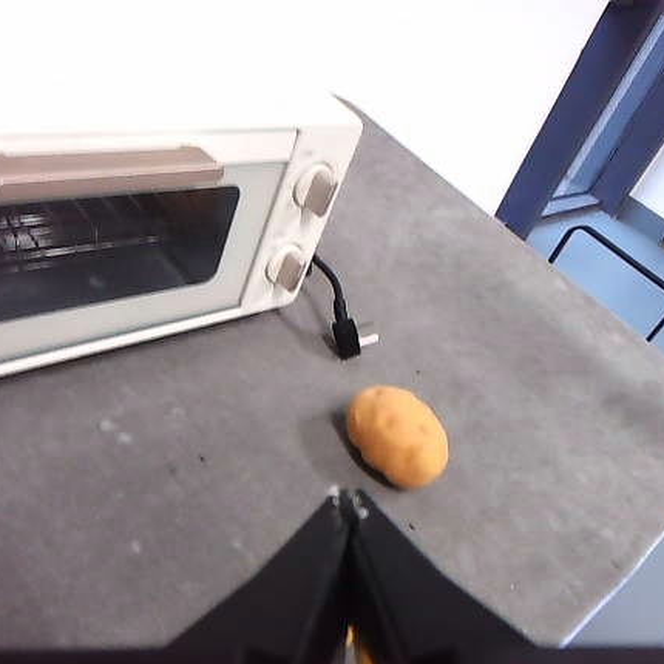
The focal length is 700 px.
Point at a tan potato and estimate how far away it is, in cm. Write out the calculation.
Position in the image: (396, 433)
Edges: (357, 394), (438, 475)
Size in pixels = √((438 - 357)² + (475 - 394)²) = 115 px
Physical size ≈ 8.9 cm
Distance = focal length · physical size / size in pixels = 700 · 8.9 / 115 = 54.2 cm
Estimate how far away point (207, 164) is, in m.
0.42
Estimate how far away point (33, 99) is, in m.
0.38
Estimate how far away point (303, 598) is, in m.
0.09
